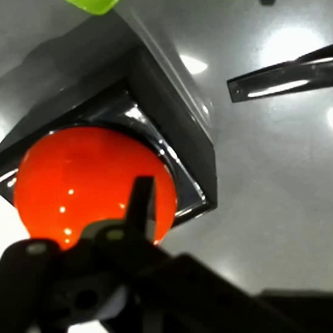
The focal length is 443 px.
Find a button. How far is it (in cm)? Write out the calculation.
Pixel: (80, 172)
Edges: (14, 193), (173, 180)
Span in pixels = √((173 − 14)² + (193 − 180)²) = 160 px
Actual span ≈ 8.4 cm
Distance from the camera = focal length × actual span / span in pixels = 443 × 8.4 / 160 = 23.3 cm
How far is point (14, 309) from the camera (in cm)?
8.7
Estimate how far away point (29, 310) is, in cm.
8.7
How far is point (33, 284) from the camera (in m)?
0.094
